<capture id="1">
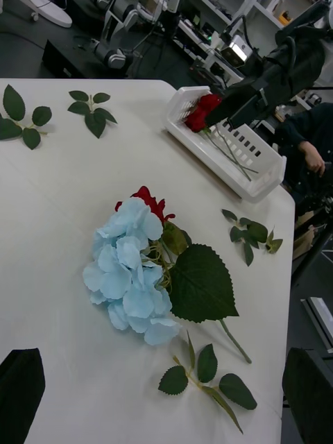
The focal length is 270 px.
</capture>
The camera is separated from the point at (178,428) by 0.3 m.
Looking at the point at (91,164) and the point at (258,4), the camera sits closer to the point at (91,164).
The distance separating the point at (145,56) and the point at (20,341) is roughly 4.4 m.
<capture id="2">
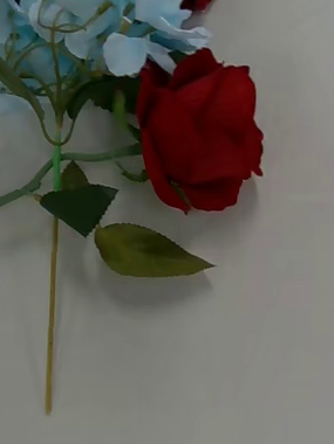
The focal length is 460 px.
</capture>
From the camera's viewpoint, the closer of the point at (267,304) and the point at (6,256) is the point at (267,304).
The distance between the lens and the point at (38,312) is 0.3 m.
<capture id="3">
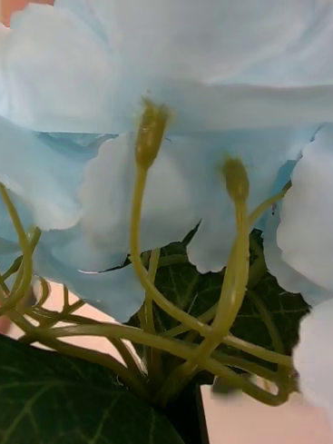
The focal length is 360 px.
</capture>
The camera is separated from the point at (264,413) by 0.3 m.
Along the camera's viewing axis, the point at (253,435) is 0.3 m out.
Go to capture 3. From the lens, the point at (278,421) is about 0.3 m away.
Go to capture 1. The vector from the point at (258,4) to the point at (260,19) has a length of 0.2 m.
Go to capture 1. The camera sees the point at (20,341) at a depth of 0.3 m.
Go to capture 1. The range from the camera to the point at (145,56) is 3.9 m.
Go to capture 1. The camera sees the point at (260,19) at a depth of 4.6 m.
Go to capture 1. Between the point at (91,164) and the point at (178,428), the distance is 0.4 m.
